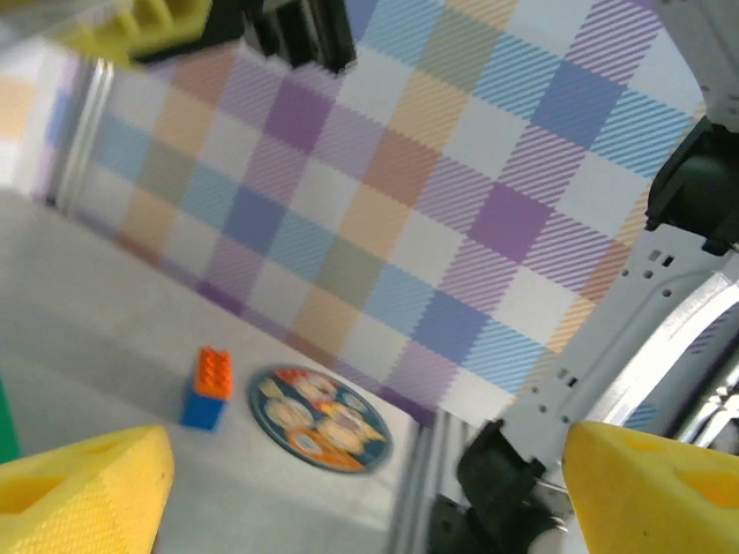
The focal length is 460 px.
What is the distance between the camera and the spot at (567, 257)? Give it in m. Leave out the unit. 0.636
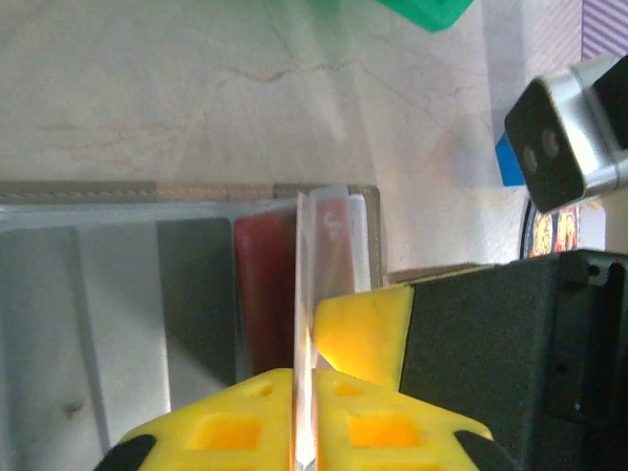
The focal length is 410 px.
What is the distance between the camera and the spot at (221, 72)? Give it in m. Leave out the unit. 0.122
